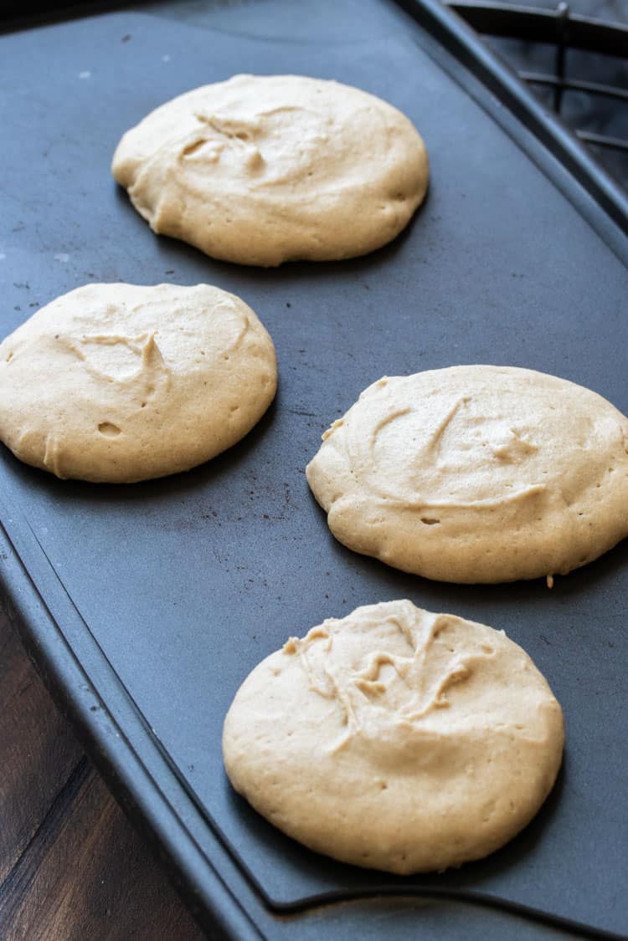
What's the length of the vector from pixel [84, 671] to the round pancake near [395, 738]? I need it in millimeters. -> 97mm
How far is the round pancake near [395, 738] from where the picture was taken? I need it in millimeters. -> 445mm
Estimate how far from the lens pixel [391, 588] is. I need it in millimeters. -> 507mm
